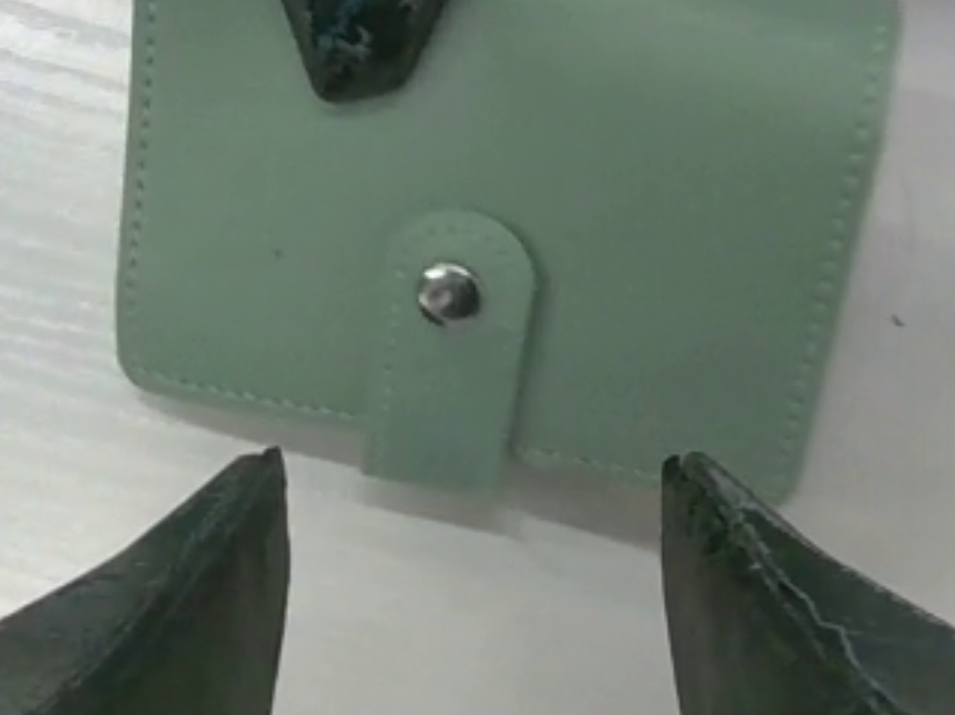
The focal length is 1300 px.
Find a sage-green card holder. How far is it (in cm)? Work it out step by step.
Location: (591, 192)
Edge pixels: (126, 155), (849, 257)
Apparent span = √((849 − 126)² + (257 − 155)²) = 730 px
Real span ≈ 10.2 cm
Distance = focal length × real span ÷ apparent span = 1300 × 10.2 ÷ 730 = 18.2 cm
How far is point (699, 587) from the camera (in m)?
0.123
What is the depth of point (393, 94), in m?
0.177
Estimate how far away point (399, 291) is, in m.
0.183
